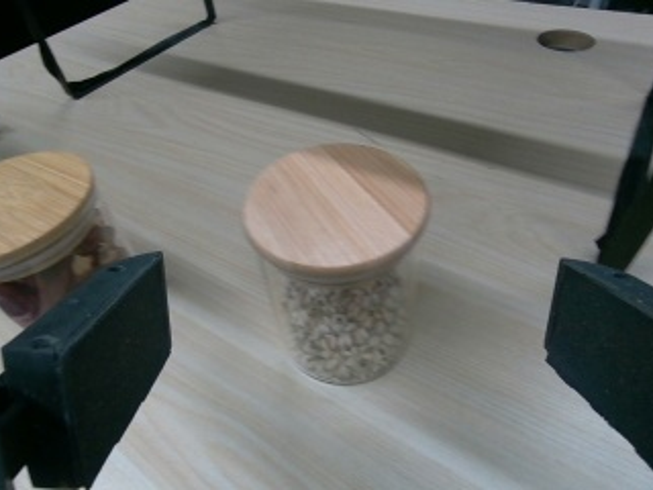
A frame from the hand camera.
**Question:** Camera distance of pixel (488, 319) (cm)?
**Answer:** I'd say 22.0 cm.

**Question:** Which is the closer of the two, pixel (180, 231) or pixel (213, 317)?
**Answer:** Closer: pixel (213, 317)

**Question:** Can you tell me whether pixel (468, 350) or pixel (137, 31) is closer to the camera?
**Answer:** The closer one is pixel (468, 350).

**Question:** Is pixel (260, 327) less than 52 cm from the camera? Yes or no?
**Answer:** Yes.

